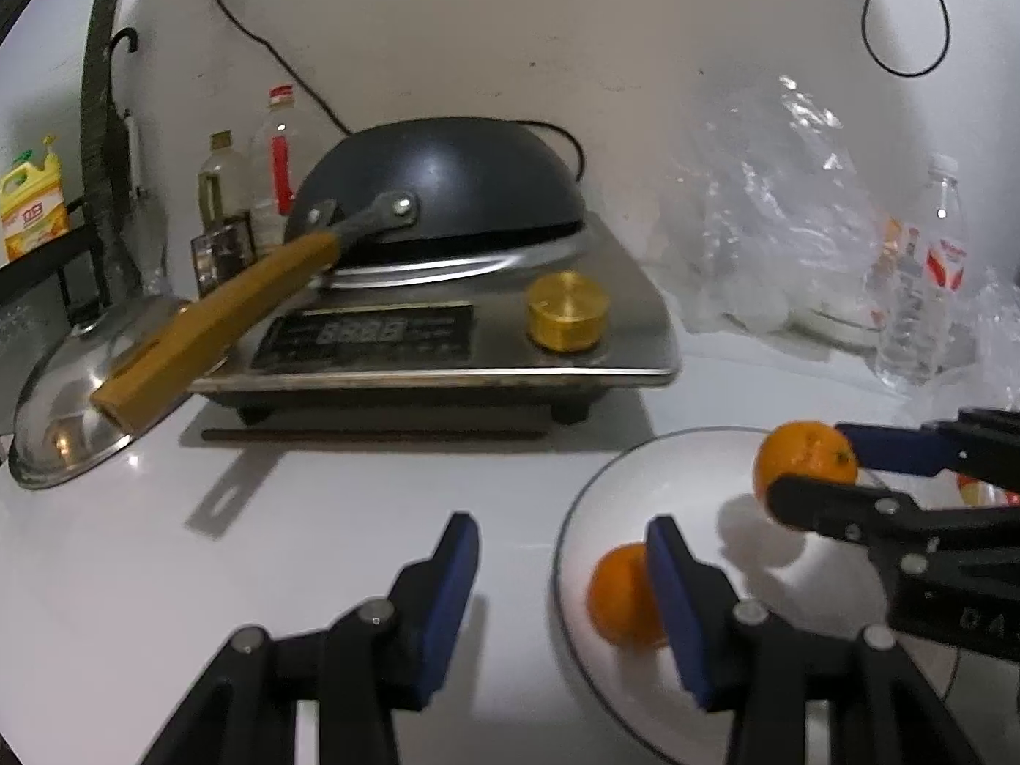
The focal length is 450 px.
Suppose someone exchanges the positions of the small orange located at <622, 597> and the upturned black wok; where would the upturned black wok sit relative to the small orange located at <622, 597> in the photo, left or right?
right

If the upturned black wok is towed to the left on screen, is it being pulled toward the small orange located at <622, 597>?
no

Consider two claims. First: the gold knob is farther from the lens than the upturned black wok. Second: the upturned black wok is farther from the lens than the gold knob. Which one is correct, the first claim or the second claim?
the second claim

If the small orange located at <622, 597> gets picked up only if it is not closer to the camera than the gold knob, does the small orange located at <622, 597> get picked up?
no

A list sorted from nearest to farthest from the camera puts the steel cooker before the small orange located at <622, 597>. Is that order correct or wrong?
wrong

